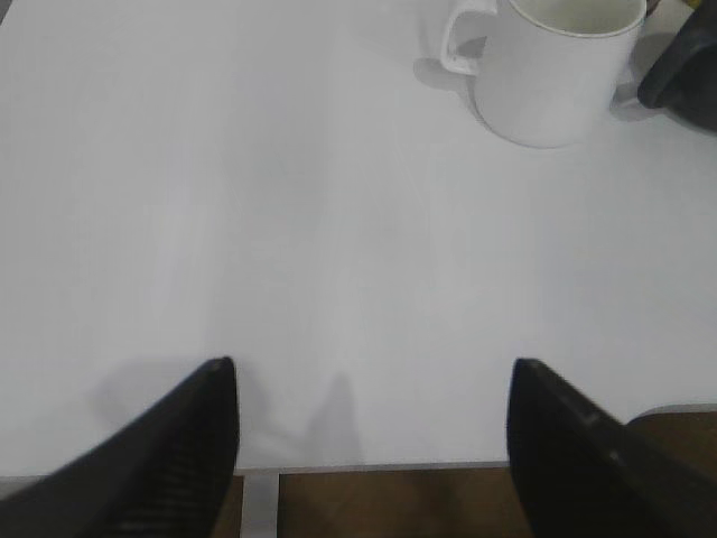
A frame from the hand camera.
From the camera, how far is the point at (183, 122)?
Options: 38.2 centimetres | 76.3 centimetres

38.2 centimetres

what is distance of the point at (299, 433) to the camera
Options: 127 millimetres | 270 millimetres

270 millimetres

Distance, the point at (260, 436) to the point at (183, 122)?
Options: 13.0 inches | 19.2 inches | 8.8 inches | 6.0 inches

8.8 inches

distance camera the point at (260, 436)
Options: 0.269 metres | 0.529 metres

0.269 metres

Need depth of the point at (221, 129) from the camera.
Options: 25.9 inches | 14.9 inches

14.9 inches

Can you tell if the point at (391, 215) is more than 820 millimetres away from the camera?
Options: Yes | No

No

